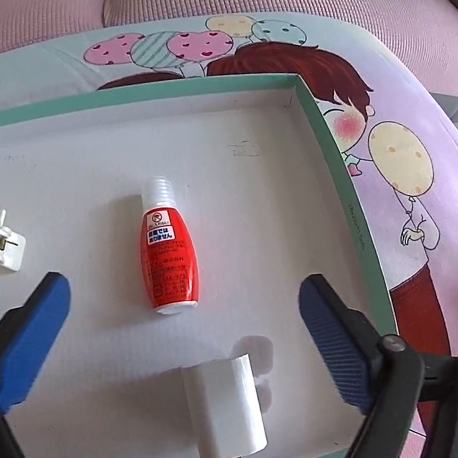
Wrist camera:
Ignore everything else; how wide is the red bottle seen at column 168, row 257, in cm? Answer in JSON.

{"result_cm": 2.7}

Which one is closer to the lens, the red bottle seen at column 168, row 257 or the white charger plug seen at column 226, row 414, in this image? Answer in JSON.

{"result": "white charger plug"}

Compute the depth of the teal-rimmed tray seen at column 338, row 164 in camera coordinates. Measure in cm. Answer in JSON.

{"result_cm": 17.2}

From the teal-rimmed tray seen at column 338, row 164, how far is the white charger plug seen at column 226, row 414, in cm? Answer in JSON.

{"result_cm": 14.5}

